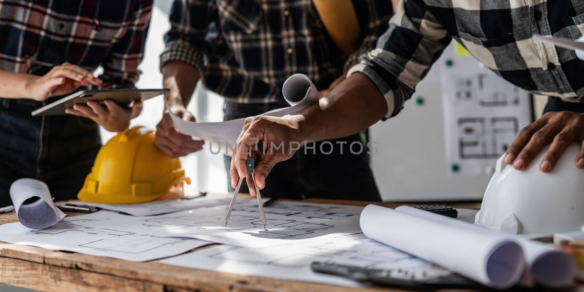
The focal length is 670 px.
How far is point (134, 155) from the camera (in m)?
1.44
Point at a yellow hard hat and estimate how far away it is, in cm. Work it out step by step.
Pixel: (131, 170)
Endpoints: (84, 183), (177, 159)
Span in pixels = √((177 - 84)² + (183 - 159)²) = 96 px
Real span ≈ 20.7 cm
Distance = focal length · real span / span in pixels = 670 · 20.7 / 96 = 144.5 cm
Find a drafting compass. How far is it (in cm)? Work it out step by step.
Pixel: (251, 172)
Endpoints: (226, 226), (251, 146)
Span in pixels = √((251 - 226)² + (226 - 146)²) = 84 px
Real span ≈ 13.2 cm
Distance = focal length · real span / span in pixels = 670 · 13.2 / 84 = 105.3 cm
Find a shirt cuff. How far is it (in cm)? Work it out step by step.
Pixel: (379, 85)
Endpoints: (358, 64), (396, 112)
Span in pixels = √((396 - 358)² + (112 - 64)²) = 61 px
Real span ≈ 12.2 cm
Distance = focal length · real span / span in pixels = 670 · 12.2 / 61 = 134.0 cm
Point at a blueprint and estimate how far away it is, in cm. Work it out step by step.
Pixel: (306, 256)
Endpoints: (161, 260), (448, 272)
Span in pixels = √((448 - 161)² + (272 - 260)²) = 287 px
Real span ≈ 37.8 cm
Distance = focal length · real span / span in pixels = 670 · 37.8 / 287 = 88.2 cm
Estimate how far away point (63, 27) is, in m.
1.56
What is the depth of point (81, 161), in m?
1.63
